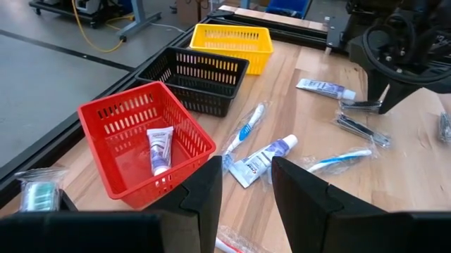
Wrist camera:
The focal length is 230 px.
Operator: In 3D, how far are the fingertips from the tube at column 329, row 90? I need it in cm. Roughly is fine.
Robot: 36 centimetres
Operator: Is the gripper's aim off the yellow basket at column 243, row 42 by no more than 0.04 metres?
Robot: no
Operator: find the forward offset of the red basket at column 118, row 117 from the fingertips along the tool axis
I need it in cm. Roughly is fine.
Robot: 20 centimetres
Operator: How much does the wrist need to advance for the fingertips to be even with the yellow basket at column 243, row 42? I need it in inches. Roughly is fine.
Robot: 17 inches
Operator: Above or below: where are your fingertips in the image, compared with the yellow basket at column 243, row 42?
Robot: below
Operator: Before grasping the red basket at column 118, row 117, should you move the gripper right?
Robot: no
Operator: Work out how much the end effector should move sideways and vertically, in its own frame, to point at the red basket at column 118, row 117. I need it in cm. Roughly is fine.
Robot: left by 16 centimetres; down by 4 centimetres
